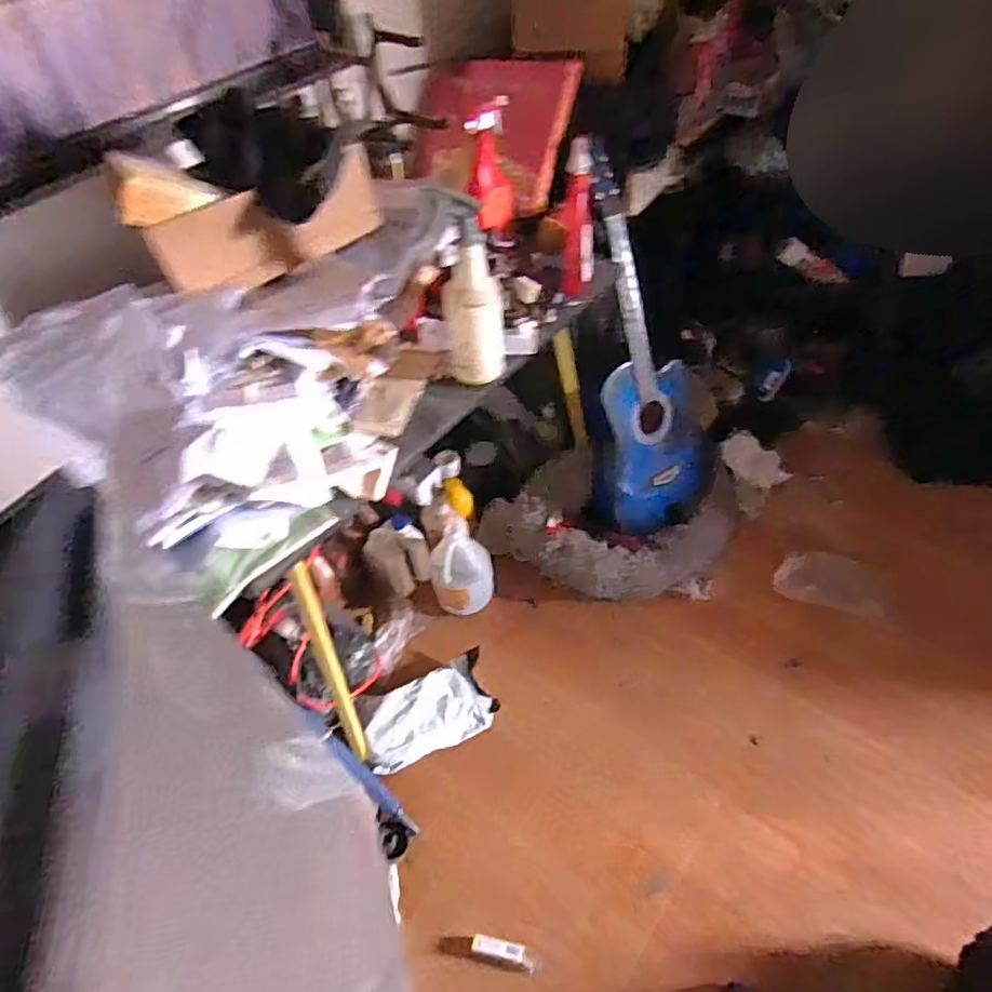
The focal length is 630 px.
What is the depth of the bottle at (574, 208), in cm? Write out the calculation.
Endpoints: (576, 137), (578, 297)
Actual size ~ 29.0 cm
Apparent size = sqrt((578 - 576)**2 + (297 - 137)**2) = 160 px
Distance = focal length * actual size / apparent size = 630 * 29.0 / 160 = 114.2 cm
